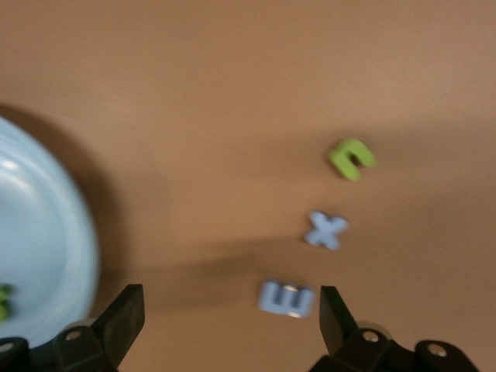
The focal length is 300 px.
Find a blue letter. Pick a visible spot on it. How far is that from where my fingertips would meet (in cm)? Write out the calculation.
Where the fingertips would meet: pixel (231, 302), depth ≈ 16.4 cm
Blue letter: pixel (285, 298), depth ≈ 22.5 cm
Forward = object depth - fingertip depth = 22.5 - 16.4 = 6.1 cm
Right of the fingertips ≈ 3.7 cm
Down from the fingertips ≈ 2.0 cm
Distance = √(forward² + right² + down²) = √(6.1² + 3.7² + 2.0²) = 7.4 cm
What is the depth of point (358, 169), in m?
0.217
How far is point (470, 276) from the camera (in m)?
0.234
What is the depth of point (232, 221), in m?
0.220
